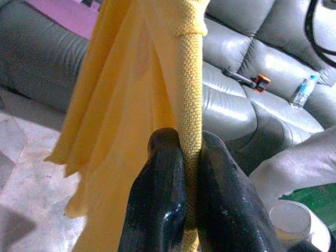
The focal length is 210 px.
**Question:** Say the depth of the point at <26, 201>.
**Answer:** 71.3 cm.

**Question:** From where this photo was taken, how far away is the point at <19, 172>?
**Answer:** 76.1 cm.

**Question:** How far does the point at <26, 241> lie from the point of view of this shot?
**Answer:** 64.8 cm, roughly.

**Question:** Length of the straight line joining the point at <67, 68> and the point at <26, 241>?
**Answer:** roughly 58.2 cm

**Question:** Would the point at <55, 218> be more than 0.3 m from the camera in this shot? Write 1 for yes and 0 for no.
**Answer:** 1

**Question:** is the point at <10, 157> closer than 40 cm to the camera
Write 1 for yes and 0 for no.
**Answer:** 0

